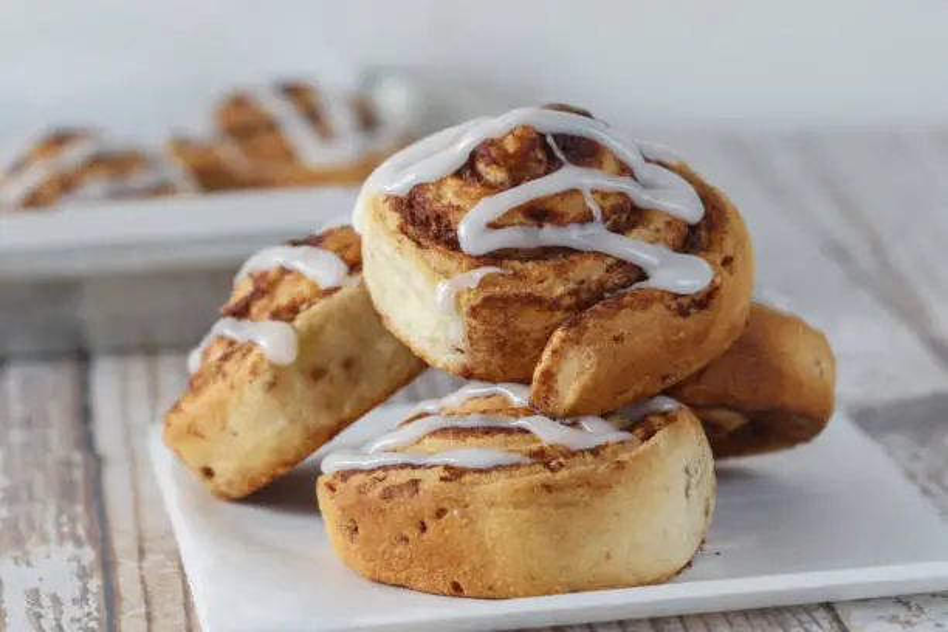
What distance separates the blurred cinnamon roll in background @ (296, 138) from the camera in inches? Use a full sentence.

From the look of it, the blurred cinnamon roll in background @ (296, 138) is 33.2 inches from the camera.

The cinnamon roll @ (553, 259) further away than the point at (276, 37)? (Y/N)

N

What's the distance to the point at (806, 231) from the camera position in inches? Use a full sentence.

The camera is separated from the point at (806, 231) by 32.8 inches.

